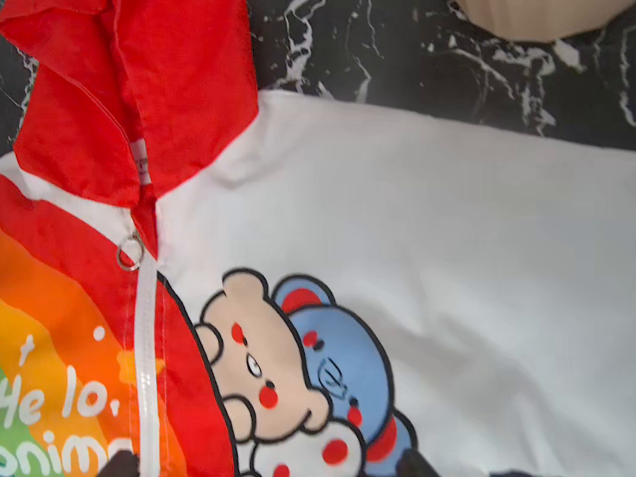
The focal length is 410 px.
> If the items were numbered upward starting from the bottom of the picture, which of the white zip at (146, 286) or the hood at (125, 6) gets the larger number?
the hood
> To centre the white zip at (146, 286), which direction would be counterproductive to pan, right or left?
right
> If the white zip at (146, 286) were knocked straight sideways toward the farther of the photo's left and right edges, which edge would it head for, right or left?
right
